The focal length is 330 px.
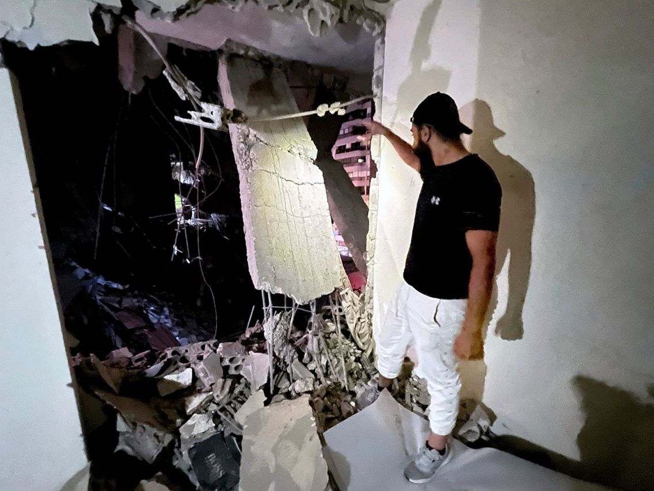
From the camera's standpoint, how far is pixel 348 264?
185 inches

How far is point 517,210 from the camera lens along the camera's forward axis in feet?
4.63

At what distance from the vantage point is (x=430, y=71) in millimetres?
1551

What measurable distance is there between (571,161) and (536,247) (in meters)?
0.36

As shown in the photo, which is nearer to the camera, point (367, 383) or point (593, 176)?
point (593, 176)

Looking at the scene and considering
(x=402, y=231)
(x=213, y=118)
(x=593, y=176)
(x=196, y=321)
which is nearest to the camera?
(x=593, y=176)

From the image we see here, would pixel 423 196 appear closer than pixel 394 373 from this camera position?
Yes

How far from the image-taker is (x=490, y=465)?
4.90 ft

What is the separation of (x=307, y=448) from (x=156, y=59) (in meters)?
2.13

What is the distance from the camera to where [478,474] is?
146cm

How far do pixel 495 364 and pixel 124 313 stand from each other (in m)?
3.99

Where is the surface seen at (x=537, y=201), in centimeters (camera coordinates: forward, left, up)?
(135, -86, 18)

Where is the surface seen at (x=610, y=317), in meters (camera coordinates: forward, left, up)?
(1.28, -1.08, -0.28)

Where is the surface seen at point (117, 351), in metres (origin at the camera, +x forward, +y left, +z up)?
(2.55, 1.68, -0.84)

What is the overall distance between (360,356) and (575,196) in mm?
1527

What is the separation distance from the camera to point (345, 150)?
12.4 feet

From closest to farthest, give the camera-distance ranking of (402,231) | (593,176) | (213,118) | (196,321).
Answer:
(593,176) → (213,118) → (402,231) → (196,321)

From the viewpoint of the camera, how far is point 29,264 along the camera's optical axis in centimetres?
112

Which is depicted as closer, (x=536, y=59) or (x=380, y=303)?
(x=536, y=59)

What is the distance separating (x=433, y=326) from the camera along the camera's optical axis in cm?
134

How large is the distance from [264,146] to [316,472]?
161 cm

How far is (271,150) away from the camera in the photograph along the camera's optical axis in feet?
5.83

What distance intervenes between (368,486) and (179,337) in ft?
10.4
